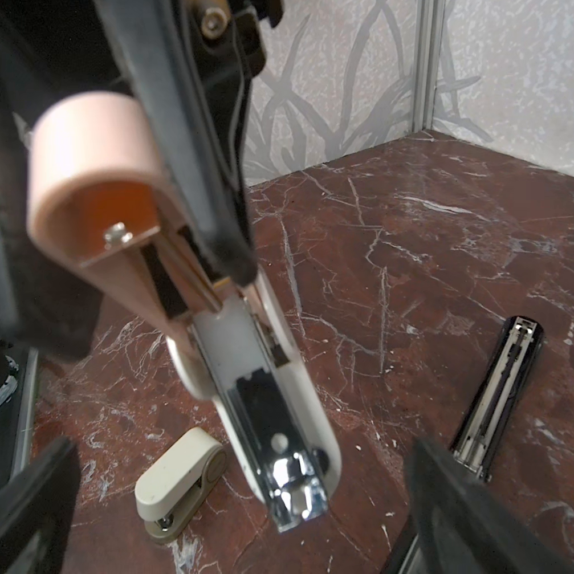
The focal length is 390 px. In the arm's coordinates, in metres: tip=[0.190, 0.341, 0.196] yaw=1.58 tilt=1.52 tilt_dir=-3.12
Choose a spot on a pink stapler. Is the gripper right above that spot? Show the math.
Pink stapler: at (85, 167)
Going straight down, the gripper lands at: (234, 454)
Error right in the image: about -0.007 m
Error up in the image: about -0.010 m (measured parallel to the ground, though from here the point appears above the landing spot)
Image right, in the arm's axes = (cos(yaw), sin(yaw)) = (cos(1.58), sin(1.58)) = (-0.009, 1.000)
Image up, in the arm's axes = (-sin(yaw), cos(yaw)) = (-1.000, -0.009)
Move = error right * image right + error up * image up = -0.007 * (-0.009, 1.000) + (-0.010) * (-1.000, -0.009) = (0.010, -0.007) m
New position = tip + move = (0.190, 0.341) + (0.010, -0.007) = (0.200, 0.334) m
Length of the move = sqrt(0.010^2 + (-0.007)^2) = 0.012 m
Lined up (within 0.02 m)? 0.012 < 0.02, so yes
